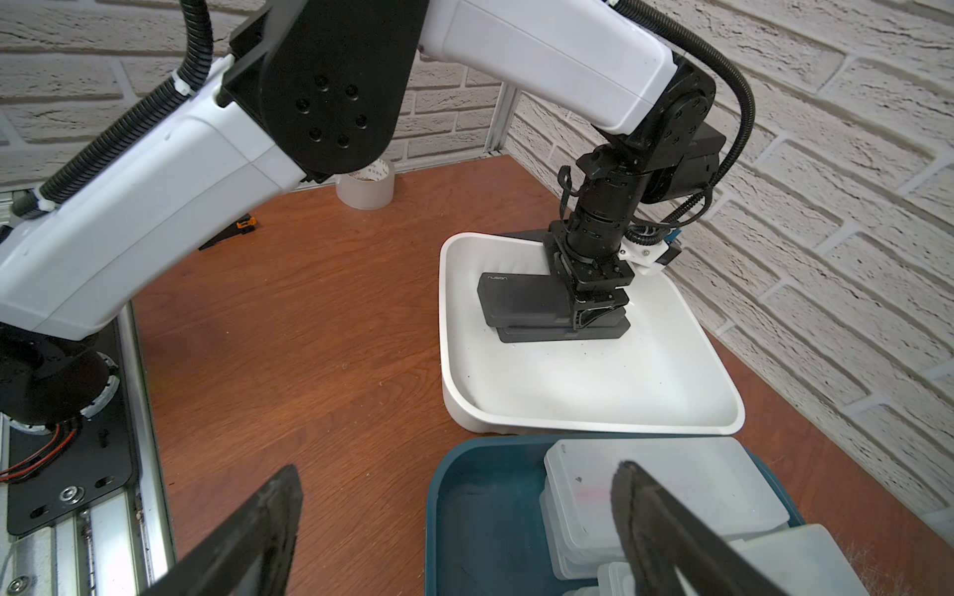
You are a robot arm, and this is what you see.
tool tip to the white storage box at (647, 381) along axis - 0.294 meters.
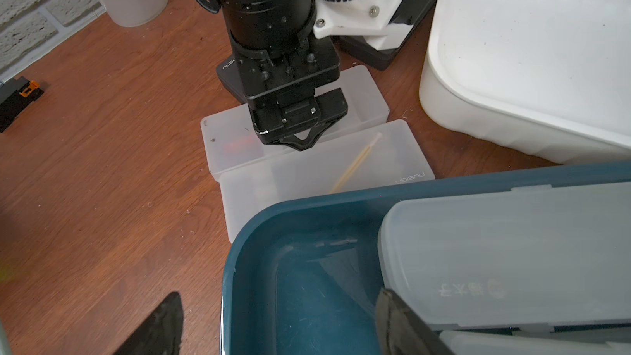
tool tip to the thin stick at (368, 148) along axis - 0.177 meters.
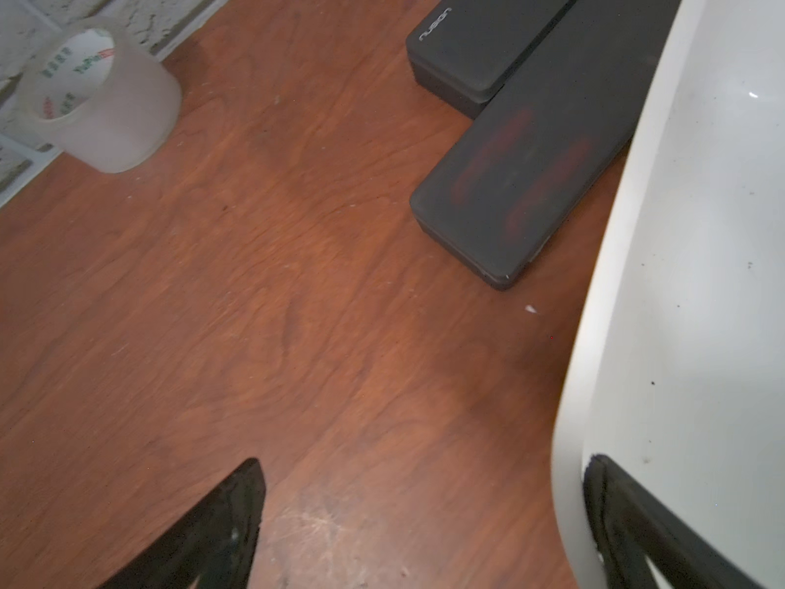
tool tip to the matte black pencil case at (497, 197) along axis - 0.108 meters.
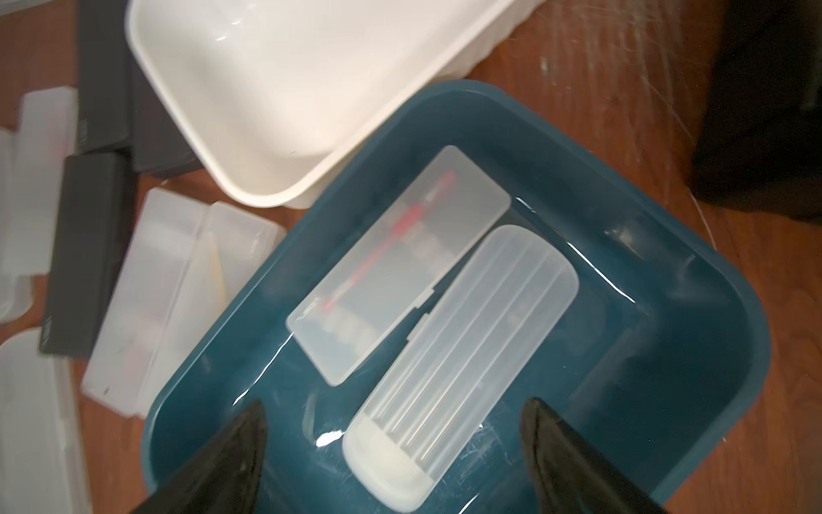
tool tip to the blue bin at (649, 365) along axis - 0.087 meters.
